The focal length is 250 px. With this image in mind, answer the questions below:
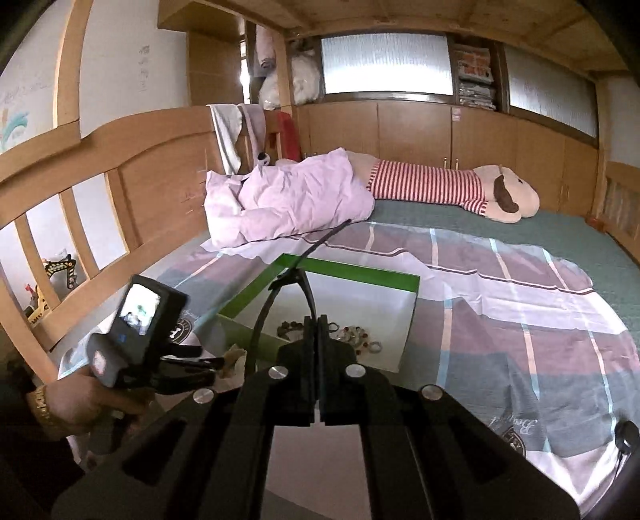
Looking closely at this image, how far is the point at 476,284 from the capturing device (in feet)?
1.514

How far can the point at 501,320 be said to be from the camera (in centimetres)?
35.8

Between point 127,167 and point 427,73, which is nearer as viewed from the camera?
point 127,167

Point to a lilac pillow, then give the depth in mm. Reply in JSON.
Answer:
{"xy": [288, 200], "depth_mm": 722}

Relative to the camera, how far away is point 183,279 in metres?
0.572

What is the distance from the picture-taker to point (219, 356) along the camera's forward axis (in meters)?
0.359

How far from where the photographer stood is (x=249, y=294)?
0.419 m

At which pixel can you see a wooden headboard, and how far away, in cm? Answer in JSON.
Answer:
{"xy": [120, 168], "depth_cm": 44.7}

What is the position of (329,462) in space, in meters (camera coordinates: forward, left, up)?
(0.209, -0.015, -0.229)

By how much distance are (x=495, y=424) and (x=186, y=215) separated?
0.891 m

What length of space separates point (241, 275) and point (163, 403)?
0.348m

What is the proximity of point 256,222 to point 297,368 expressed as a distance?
644 millimetres

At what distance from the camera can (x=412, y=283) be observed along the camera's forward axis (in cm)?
40.4

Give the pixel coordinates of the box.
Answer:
(408, 320)

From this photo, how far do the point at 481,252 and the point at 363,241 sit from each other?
0.345 metres

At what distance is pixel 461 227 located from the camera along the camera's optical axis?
0.734 meters

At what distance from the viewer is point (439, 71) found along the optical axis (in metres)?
0.879

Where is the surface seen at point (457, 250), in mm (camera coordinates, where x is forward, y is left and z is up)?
(599, -387, 28)

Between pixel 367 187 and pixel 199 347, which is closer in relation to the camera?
pixel 199 347

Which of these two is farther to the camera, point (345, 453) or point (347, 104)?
point (347, 104)

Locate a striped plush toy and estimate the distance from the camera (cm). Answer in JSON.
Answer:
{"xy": [448, 186], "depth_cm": 90.4}

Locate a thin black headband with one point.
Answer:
(263,317)
